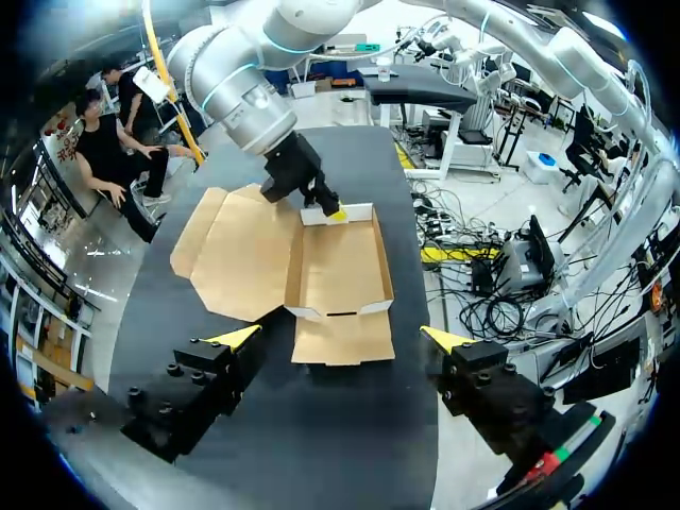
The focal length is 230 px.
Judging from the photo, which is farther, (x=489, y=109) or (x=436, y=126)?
(x=436, y=126)

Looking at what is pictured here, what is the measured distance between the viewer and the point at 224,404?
0.060 metres

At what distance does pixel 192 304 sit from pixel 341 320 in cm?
29.0

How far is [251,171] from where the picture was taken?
0.582 metres

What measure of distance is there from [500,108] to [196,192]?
3125 mm

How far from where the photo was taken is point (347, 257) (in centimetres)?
38.6

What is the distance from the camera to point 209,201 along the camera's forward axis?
34.1 centimetres

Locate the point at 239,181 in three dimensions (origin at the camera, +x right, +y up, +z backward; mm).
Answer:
(-285, 191, -561)

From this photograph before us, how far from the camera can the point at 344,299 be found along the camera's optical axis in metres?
0.343

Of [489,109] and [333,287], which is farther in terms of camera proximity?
[489,109]

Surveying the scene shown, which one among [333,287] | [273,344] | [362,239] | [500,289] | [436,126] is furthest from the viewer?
[436,126]

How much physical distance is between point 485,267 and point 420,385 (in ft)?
3.393

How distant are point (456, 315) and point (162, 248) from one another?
117.1cm

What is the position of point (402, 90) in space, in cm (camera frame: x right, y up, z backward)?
(34.4, 90.5, -101.5)

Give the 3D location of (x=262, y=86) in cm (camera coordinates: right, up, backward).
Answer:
(-10.6, 21.8, -22.9)

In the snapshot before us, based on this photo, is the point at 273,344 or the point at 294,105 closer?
the point at 273,344

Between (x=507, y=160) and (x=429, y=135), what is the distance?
0.866m

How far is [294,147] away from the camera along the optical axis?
29.6 centimetres

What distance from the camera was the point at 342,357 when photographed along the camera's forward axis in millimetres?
281

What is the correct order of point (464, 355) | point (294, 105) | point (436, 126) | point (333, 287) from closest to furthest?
point (464, 355), point (333, 287), point (436, 126), point (294, 105)

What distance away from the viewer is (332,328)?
313mm

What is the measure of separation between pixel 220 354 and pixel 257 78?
0.317 metres

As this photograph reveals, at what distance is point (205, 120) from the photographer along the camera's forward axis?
3012 millimetres
